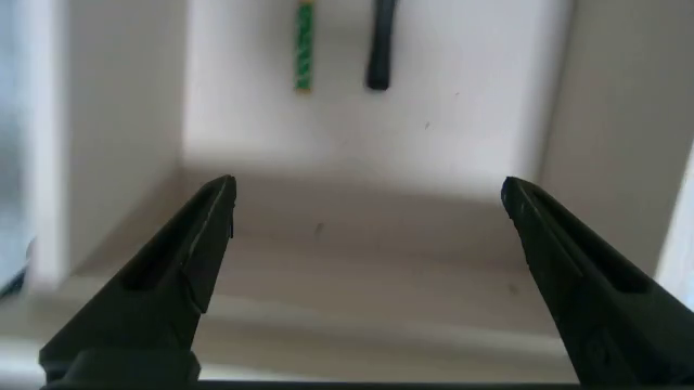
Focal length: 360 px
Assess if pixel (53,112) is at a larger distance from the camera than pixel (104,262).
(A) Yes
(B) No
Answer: B
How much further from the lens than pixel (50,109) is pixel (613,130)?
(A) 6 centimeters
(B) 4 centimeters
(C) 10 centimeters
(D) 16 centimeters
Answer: B
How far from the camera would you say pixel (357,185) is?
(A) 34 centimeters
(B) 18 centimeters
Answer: A
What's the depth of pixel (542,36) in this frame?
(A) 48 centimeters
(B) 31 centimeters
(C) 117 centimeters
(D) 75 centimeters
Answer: B
